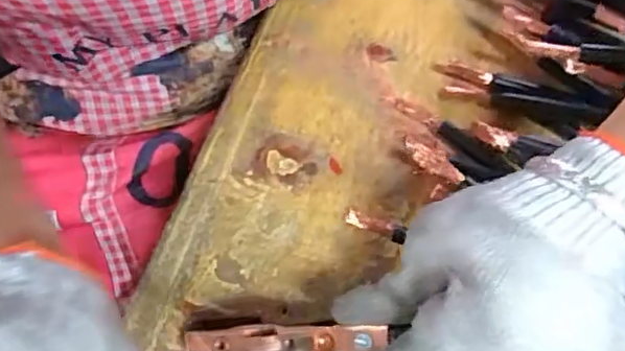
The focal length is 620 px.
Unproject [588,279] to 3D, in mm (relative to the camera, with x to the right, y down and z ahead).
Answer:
(95, 36, 219)

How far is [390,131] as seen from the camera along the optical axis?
335mm

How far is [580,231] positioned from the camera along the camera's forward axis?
22.8 cm

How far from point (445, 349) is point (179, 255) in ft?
0.48

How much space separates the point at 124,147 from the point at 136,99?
0.104ft

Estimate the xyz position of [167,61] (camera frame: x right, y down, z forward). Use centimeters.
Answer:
(-8.4, -6.7, 35.9)

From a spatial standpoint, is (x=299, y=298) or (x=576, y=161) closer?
(x=576, y=161)

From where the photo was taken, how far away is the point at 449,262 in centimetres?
23.6

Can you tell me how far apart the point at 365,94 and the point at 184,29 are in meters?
0.10

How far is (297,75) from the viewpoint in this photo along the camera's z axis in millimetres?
342

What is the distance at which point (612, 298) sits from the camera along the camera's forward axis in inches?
8.61

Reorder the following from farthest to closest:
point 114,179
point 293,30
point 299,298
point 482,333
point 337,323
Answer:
point 114,179 → point 293,30 → point 299,298 → point 337,323 → point 482,333

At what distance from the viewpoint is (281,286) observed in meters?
0.31

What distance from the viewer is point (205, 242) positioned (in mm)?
316

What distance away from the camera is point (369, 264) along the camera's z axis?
31.6cm

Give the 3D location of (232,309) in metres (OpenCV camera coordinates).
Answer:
(-0.040, 0.067, 0.308)

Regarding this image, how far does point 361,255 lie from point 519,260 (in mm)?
109

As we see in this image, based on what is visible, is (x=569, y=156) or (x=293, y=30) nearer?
(x=569, y=156)

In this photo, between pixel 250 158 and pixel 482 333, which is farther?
pixel 250 158

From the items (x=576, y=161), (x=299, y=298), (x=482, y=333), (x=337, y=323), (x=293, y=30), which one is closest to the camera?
(x=482, y=333)

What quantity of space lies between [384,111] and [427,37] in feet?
0.17

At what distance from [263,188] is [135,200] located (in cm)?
12.6

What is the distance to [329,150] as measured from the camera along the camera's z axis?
333mm
